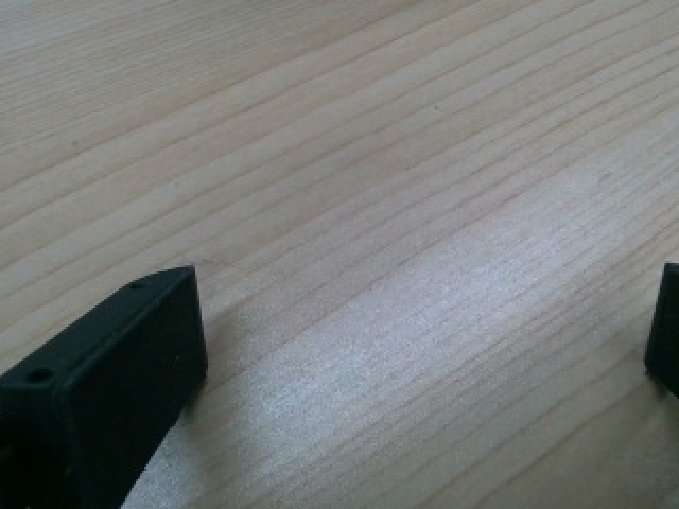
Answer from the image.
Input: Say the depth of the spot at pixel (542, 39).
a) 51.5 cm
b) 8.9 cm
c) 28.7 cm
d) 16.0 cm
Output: d
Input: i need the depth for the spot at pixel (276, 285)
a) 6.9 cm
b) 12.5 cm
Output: b
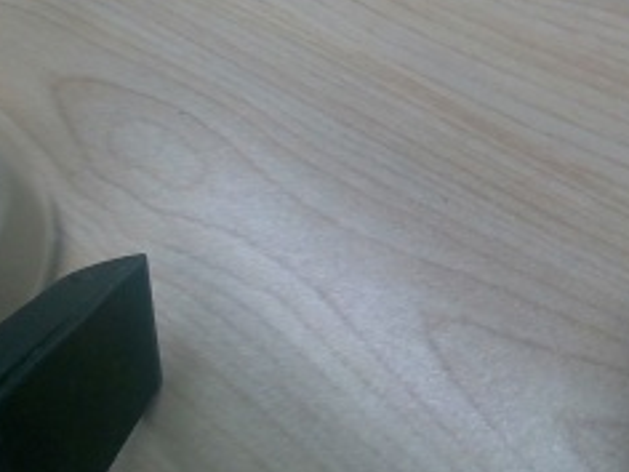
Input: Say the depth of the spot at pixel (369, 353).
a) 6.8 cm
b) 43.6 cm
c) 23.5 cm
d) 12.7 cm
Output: d
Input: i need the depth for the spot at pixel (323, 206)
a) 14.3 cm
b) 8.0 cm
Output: a
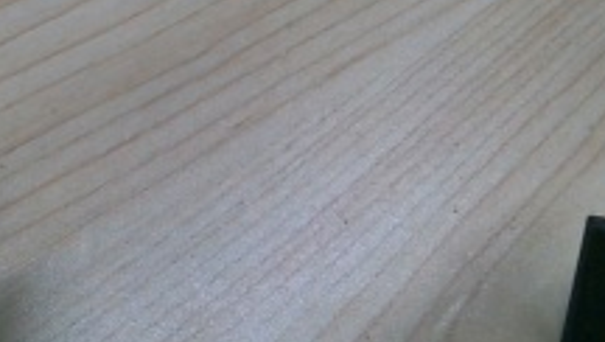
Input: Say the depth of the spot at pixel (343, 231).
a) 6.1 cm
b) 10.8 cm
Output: b
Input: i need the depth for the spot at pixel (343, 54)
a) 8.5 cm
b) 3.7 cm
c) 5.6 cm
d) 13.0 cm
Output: d
